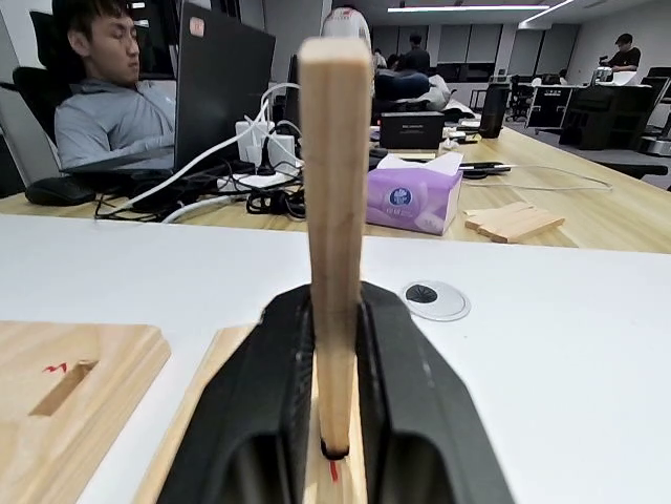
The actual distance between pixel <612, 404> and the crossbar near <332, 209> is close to 9 inches.
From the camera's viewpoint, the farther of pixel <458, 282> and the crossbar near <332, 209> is pixel <458, 282>.
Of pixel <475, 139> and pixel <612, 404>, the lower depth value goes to pixel <612, 404>.
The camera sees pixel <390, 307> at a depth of 3 inches.
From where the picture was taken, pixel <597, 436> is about 7 inches away.
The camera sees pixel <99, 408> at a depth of 6 inches.
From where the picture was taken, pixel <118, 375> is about 7 inches away.
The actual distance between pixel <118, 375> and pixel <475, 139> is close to 45 inches.
